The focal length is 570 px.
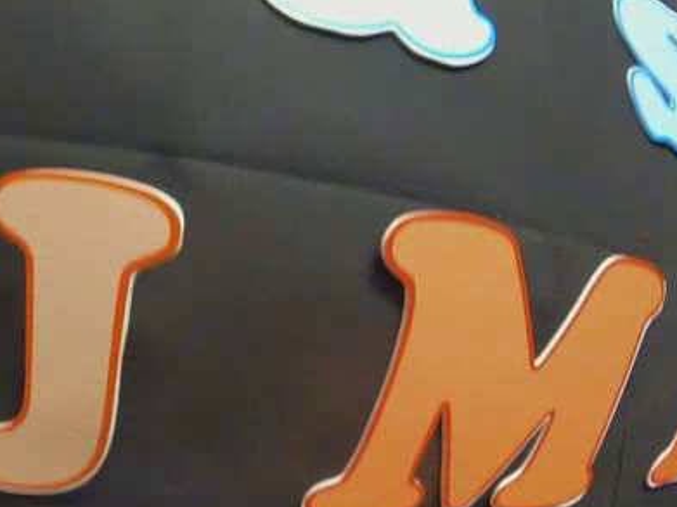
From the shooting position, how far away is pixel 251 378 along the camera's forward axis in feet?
1.43

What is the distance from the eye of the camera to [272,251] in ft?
1.43

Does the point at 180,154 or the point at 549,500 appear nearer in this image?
the point at 180,154

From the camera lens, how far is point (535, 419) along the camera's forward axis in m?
0.53

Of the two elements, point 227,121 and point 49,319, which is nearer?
point 49,319

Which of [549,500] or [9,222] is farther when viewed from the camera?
[549,500]

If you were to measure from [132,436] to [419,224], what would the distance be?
0.31 metres

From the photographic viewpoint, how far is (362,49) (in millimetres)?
480

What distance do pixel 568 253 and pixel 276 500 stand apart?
1.269 feet

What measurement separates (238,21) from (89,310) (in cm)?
30.4

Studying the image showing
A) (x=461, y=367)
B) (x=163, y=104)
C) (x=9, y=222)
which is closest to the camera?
(x=9, y=222)

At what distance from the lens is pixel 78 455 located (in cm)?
38.8

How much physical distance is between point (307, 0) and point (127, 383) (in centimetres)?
41.0

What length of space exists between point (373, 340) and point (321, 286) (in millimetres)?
70

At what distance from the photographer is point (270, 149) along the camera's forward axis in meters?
0.44

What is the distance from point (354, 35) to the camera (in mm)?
479

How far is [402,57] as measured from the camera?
19.43 inches

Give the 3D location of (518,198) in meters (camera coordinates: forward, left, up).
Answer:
(0.521, -0.180, 0.059)

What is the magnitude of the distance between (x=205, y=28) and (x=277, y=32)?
2.51 inches

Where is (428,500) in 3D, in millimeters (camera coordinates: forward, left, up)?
(508, -112, -269)

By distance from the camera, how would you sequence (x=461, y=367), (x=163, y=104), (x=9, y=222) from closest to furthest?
1. (x=9, y=222)
2. (x=163, y=104)
3. (x=461, y=367)

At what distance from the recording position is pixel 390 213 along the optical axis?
47.5 centimetres

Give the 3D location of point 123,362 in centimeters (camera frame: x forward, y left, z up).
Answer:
(39.8, 16.3, -9.7)
